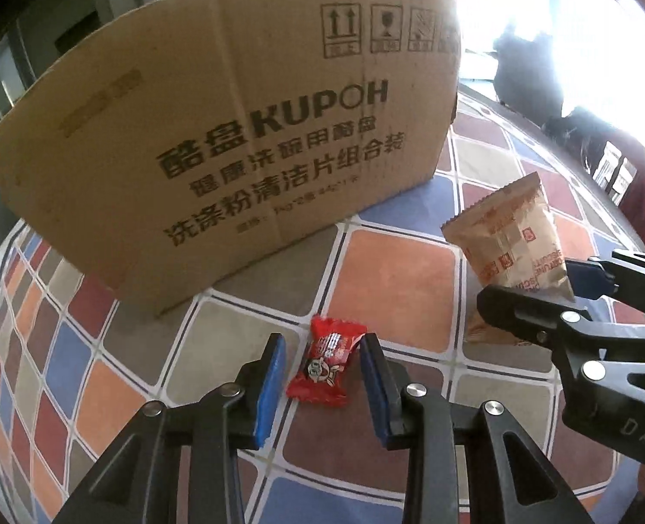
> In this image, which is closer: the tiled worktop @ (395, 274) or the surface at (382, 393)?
Going with the surface at (382, 393).
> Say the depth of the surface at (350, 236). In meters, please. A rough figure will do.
I'd estimate 0.17 m.
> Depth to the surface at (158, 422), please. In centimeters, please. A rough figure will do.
The depth is 6 cm.
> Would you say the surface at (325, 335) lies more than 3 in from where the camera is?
yes
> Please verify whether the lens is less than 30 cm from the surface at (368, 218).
yes
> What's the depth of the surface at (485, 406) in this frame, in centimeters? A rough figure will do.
It's 6 cm away.
